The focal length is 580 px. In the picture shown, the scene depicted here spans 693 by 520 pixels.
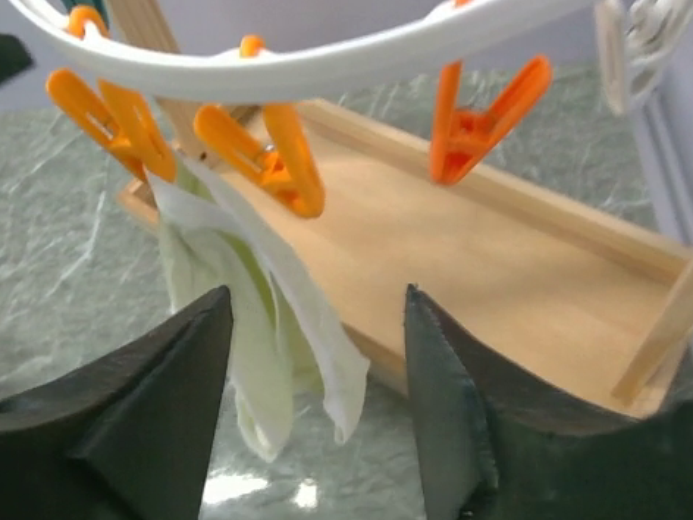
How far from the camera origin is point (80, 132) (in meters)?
0.799

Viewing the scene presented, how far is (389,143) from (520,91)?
18.31 inches

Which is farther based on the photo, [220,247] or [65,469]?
[220,247]

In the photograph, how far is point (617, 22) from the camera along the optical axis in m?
0.173

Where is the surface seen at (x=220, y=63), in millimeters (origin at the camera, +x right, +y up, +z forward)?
(-37, 58, 166)

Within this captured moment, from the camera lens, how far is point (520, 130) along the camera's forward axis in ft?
2.207

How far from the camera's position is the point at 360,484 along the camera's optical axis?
0.503 metres

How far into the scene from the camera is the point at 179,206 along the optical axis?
234 millimetres

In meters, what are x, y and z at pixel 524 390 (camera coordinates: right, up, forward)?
(0.026, -0.019, 0.085)

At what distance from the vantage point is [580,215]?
544 mm

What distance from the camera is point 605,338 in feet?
1.736

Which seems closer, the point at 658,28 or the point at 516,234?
the point at 658,28

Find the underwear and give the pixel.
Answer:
[244,309]

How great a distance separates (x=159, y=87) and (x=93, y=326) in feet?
1.696

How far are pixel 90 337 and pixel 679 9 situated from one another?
60.6 cm

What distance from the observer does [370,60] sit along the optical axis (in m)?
0.155

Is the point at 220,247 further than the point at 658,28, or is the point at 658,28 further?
the point at 220,247

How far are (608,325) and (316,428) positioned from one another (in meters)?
0.284
